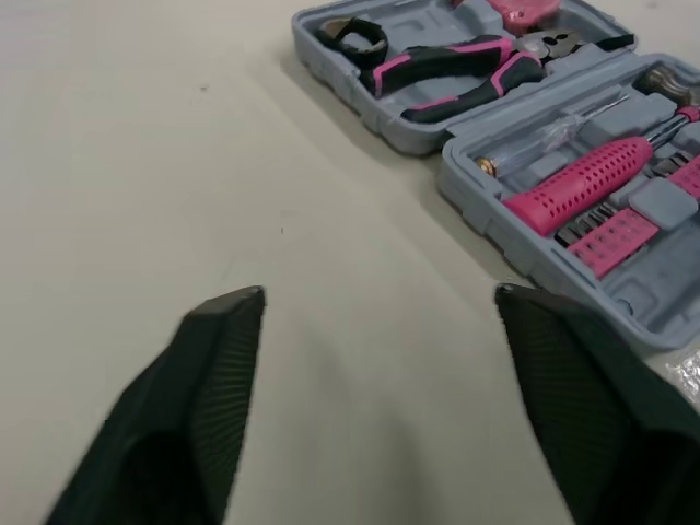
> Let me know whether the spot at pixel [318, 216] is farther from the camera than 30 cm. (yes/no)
no
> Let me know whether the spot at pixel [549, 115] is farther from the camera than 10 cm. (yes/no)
yes
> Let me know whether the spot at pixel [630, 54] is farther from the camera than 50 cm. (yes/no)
no
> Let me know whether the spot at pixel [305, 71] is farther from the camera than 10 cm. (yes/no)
yes
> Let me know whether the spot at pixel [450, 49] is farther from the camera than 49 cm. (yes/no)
no
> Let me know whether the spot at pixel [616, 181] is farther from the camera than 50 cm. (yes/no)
no
